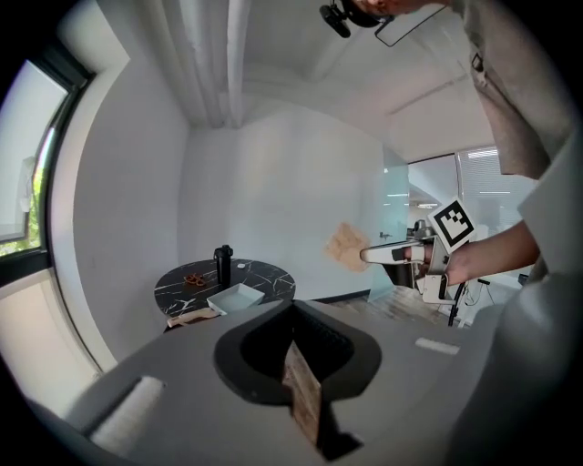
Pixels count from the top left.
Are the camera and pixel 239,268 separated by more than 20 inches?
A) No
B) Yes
B
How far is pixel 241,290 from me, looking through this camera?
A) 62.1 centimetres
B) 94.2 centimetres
A
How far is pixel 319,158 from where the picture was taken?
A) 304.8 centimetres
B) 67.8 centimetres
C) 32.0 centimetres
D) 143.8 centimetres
D
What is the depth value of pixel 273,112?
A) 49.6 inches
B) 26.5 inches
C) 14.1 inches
A
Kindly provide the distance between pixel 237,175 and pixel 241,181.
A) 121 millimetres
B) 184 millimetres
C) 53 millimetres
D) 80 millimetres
D
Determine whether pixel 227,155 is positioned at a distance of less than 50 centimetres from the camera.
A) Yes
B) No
B
